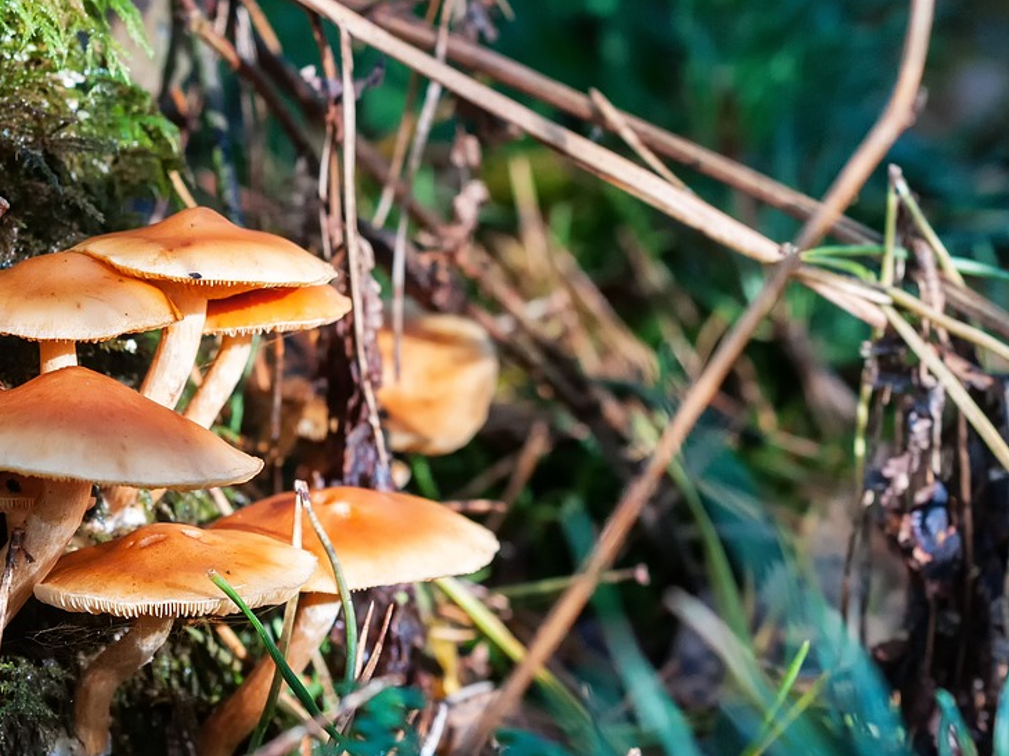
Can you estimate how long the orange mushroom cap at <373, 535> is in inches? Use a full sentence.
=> Lengthwise, the orange mushroom cap at <373, 535> comes in at around 1.8 in.
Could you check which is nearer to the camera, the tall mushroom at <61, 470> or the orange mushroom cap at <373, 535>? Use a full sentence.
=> Of the tall mushroom at <61, 470> and the orange mushroom cap at <373, 535>, the shallower in depth is the tall mushroom.
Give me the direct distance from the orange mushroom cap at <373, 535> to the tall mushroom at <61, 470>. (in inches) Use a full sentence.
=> A string stretched from the orange mushroom cap at <373, 535> to the tall mushroom at <61, 470> would measure 2.4 in.
